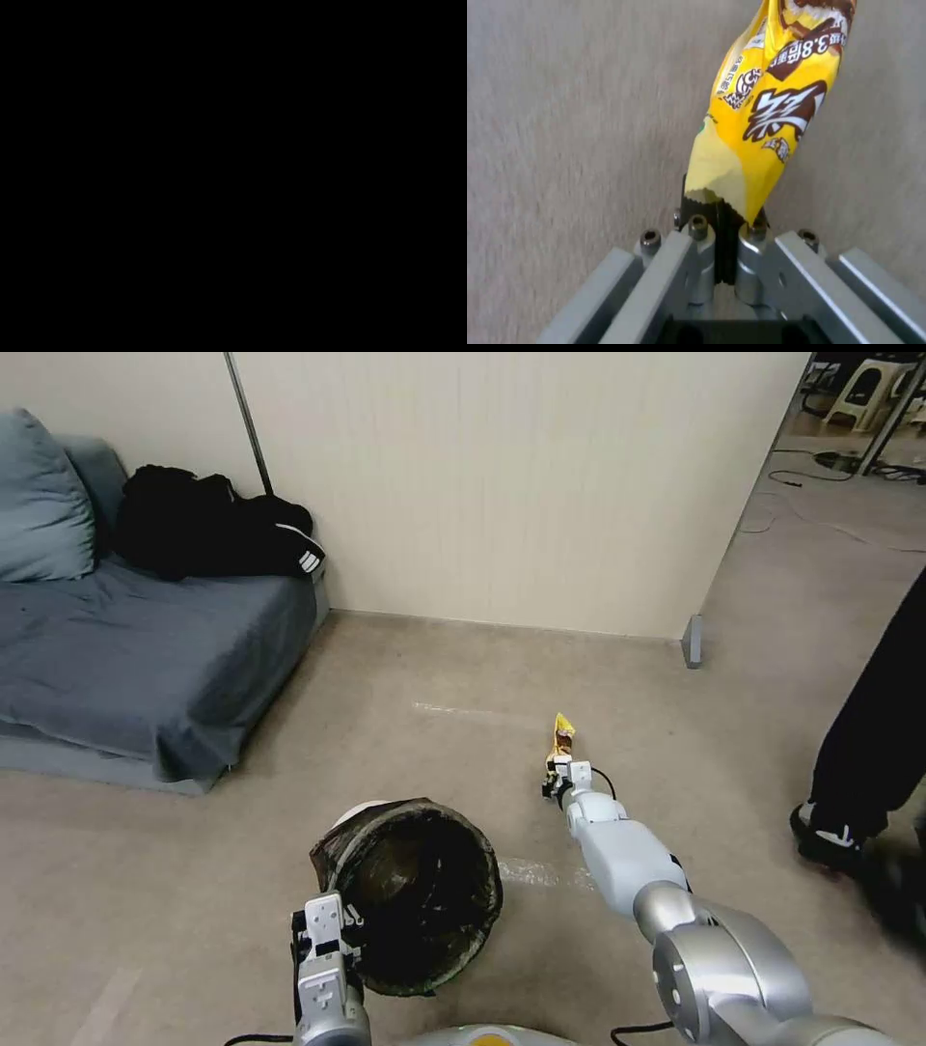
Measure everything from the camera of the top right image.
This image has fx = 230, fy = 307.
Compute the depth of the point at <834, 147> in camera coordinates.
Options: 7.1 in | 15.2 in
7.1 in
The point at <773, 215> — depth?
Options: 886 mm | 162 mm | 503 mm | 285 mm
162 mm
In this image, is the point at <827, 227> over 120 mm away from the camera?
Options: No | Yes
Yes
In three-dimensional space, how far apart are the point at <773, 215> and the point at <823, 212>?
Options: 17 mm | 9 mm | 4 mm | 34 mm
34 mm
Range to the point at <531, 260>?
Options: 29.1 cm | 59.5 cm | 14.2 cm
14.2 cm
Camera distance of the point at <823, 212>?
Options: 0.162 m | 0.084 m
0.162 m
